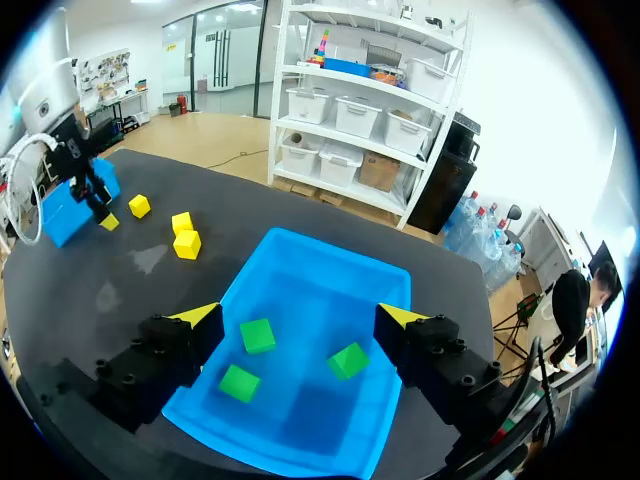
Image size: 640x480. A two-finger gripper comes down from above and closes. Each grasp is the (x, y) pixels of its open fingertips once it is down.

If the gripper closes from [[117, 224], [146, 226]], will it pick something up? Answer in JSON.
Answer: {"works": false, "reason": "misses"}

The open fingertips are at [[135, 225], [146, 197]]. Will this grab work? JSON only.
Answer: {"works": true}

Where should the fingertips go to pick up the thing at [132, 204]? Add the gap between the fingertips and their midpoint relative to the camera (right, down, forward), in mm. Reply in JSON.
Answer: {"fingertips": [[129, 219], [150, 201]], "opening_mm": 60, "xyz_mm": [-326, -46, 317]}

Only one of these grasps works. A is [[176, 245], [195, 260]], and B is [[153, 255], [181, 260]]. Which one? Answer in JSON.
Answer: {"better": "A", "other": "finger_hits_object"}

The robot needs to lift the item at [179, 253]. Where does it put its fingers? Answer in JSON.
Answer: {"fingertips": [[192, 263], [202, 236]]}

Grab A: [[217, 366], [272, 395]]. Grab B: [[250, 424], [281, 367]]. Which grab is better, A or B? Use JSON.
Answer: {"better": "A", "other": "slips"}

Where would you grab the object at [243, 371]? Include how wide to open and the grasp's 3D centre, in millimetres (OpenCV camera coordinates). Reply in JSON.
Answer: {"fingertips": [[219, 372], [266, 396]], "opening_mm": 55, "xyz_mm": [-66, 153, 166]}

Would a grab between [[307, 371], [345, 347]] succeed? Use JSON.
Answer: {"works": false, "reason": "finger_hits_object"}

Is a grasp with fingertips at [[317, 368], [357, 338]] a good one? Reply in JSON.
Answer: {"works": true}

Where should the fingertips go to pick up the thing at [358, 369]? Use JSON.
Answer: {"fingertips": [[324, 368], [363, 348]]}

